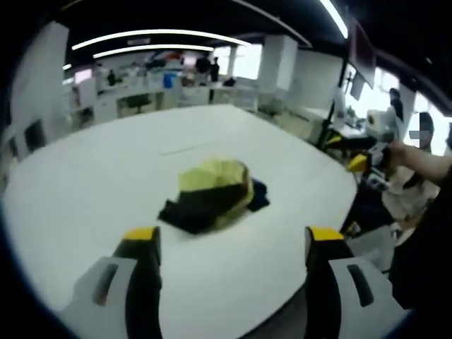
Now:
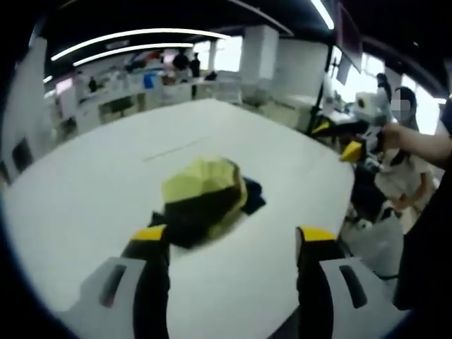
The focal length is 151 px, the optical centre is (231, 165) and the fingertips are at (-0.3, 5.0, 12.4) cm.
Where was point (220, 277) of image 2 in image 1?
[221, 263]
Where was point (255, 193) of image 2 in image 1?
[260, 193]
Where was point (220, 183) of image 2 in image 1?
[231, 180]
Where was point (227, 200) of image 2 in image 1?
[234, 195]
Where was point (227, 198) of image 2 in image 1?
[235, 193]
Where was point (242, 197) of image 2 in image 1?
[248, 195]
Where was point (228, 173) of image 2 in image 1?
[238, 173]
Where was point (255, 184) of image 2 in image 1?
[261, 185]
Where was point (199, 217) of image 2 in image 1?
[208, 207]
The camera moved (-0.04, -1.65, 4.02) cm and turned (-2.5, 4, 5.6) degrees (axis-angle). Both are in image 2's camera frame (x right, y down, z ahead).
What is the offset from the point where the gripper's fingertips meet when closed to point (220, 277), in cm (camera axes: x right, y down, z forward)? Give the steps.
Same point in image 1: (221, 263)
Lens distortion: too large to triangulate
Depth by eye ~ 21.0 cm
Right of the camera ~ -1.9 cm
Down from the camera ~ 19.6 cm
Offset = (right, down, depth) - fingertips = (-1.9, 19.6, 21.0) - (-0.3, 5.0, 12.4) = (-1.6, 14.6, 8.6) cm
Between the fingers? no
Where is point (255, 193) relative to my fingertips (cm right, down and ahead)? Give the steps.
Same point in image 1: (260, 193)
Lens distortion: too large to triangulate
Depth by eye ~ 35.2 cm
Right of the camera = (x - centre x) * depth / focal length = (255 - 231) * 35.2 / 151 = 5.6 cm
Down from the camera = (y - centre y) * depth / focal length = (193 - 165) * 35.2 / 151 = 6.5 cm
Offset = (right, down, depth) - fingertips = (5.6, 6.5, 35.2) - (-0.3, 5.0, 12.4) = (5.9, 1.5, 22.8) cm
Between the fingers? no
